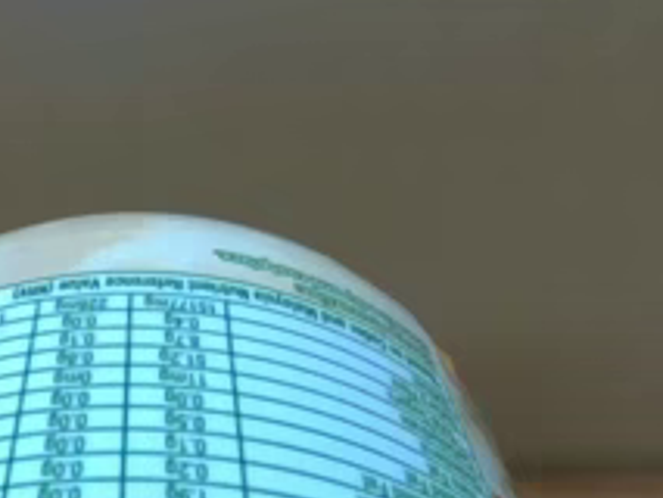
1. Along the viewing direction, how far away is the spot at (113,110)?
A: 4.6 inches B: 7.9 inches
B
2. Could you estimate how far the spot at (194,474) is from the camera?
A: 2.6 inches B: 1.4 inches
A
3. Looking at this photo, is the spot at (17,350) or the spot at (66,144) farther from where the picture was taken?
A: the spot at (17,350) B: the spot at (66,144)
B
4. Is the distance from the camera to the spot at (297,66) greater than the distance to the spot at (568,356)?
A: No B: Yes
A
